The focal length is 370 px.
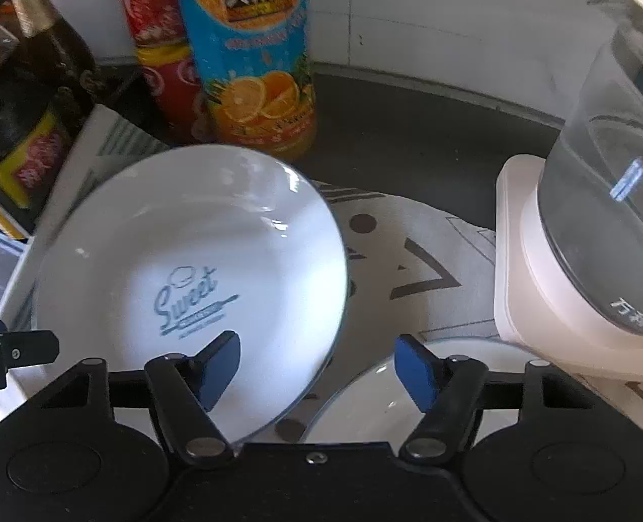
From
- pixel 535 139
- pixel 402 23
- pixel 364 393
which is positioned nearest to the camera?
pixel 364 393

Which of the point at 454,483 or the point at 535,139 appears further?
the point at 535,139

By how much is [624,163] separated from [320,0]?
23.7 centimetres

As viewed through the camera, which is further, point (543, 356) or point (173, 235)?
point (173, 235)

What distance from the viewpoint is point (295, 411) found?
0.20m

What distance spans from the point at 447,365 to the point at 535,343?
0.14m

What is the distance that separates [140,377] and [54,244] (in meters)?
0.20

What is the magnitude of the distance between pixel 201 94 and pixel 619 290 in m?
0.31

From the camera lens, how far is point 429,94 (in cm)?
27.2

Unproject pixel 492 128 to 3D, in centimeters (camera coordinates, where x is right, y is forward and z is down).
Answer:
(14.0, 27.1, -10.7)

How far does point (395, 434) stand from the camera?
19.2cm

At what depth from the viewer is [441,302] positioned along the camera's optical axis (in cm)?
22.5

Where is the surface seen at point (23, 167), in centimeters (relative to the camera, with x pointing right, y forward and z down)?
(-21.0, 19.6, -6.4)

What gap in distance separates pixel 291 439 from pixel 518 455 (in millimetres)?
168

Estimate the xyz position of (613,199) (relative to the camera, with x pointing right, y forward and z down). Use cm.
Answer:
(13.6, 13.4, -2.7)

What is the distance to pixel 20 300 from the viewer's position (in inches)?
8.54

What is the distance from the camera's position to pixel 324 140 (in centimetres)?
29.3

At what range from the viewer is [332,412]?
0.570 feet

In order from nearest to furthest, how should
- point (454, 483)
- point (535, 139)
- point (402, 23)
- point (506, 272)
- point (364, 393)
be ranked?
point (454, 483) → point (364, 393) → point (506, 272) → point (402, 23) → point (535, 139)

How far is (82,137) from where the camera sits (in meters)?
0.22

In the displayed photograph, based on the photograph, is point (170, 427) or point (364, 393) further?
point (364, 393)

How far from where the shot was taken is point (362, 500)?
1.82 inches

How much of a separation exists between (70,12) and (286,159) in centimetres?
28.6
